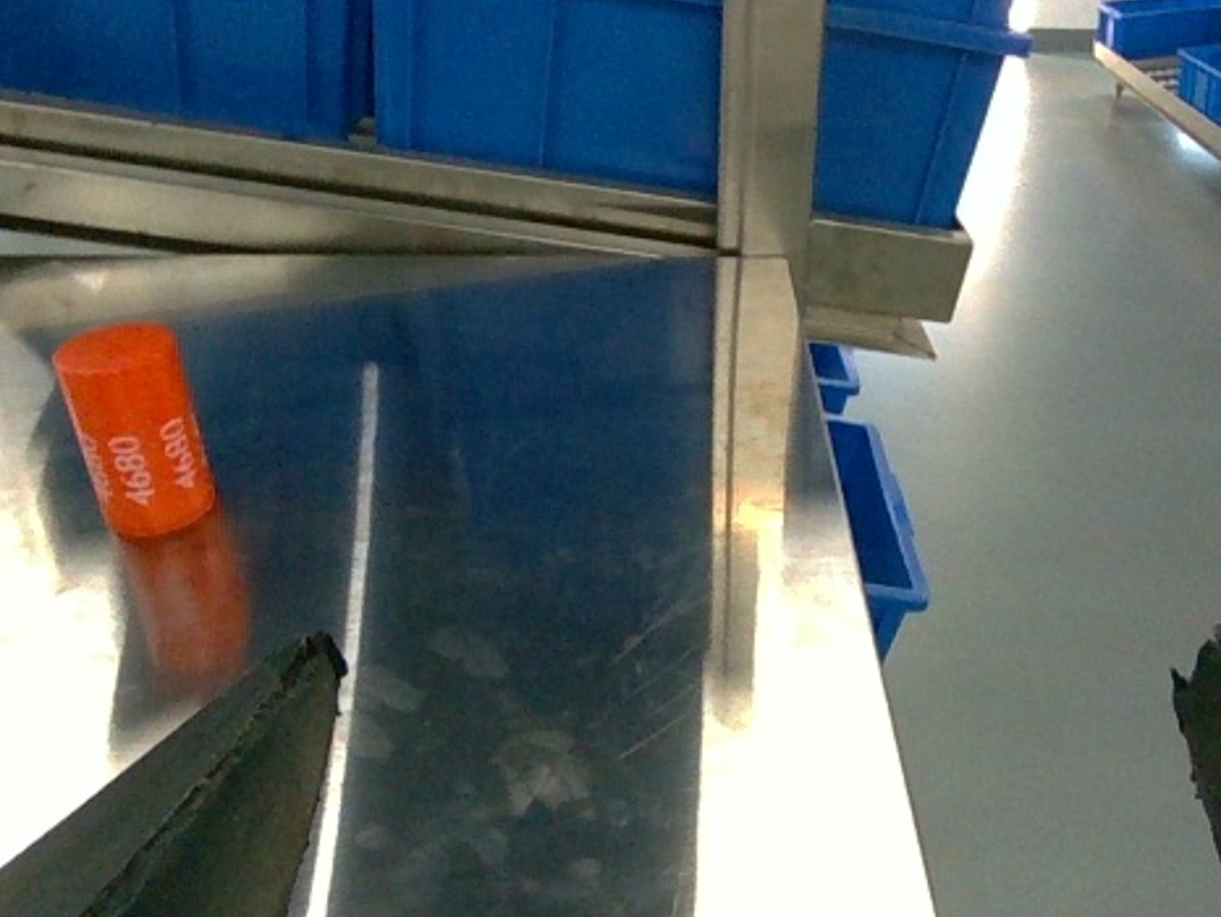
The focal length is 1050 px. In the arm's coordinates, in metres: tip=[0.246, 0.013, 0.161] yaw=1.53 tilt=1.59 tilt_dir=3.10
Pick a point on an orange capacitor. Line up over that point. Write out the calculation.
Orange capacitor: at (121, 373)
Going straight down, the gripper lands: below the picture
Offset right in the picture ~ -0.228 m
Offset up in the picture ~ 0.296 m
Picture right, in the arm's axes = (cos(yaw), sin(yaw)) = (cos(1.53), sin(1.53)) = (0.041, 0.999)
Picture up, in the arm's axes = (-sin(yaw), cos(yaw)) = (-0.999, 0.041)
Move = offset right * picture right + offset up * picture up = -0.228 * (0.041, 0.999) + 0.296 * (-0.999, 0.041) = (-0.305, -0.216) m
New position = tip + move = (0.246, 0.013) + (-0.305, -0.216) = (-0.059, -0.203) m
Distance to move = sqrt((-0.305)**2 + (-0.216)**2) = 0.374 m
Lined up already (within 0.02 m)? 0.374 >= 0.02, so no
